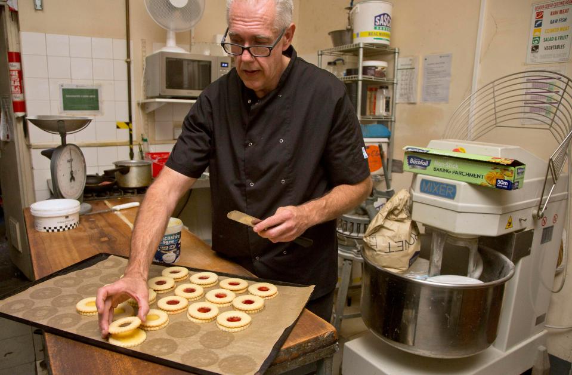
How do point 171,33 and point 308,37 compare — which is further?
point 308,37

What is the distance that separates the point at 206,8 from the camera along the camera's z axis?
10.8 ft

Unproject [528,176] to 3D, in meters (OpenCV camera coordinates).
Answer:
(0.95, -0.04, 1.60)

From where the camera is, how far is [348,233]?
2.44 metres

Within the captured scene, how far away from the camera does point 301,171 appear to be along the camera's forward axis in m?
1.36

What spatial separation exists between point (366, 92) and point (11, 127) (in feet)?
8.48

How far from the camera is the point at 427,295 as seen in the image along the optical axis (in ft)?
4.94

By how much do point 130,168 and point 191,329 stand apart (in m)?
1.78

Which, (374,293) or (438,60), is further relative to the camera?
(438,60)

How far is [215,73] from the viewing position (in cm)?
297

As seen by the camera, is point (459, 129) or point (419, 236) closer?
point (419, 236)

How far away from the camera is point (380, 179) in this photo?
286cm

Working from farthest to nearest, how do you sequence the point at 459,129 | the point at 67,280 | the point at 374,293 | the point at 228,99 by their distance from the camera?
1. the point at 459,129
2. the point at 374,293
3. the point at 228,99
4. the point at 67,280

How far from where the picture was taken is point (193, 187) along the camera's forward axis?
3.11 metres

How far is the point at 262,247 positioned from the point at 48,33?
94.1 inches

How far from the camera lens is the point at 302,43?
12.3ft

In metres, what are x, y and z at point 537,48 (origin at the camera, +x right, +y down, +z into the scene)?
(1.30, -0.72, 2.13)

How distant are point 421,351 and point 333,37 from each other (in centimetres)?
222

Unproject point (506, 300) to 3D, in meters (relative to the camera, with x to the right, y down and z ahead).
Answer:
(0.94, 0.48, 1.76)

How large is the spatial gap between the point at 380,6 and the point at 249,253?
2.05 metres

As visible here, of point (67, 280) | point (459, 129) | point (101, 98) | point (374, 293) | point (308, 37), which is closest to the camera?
point (67, 280)

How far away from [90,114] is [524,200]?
278 cm

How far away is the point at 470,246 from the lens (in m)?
1.60
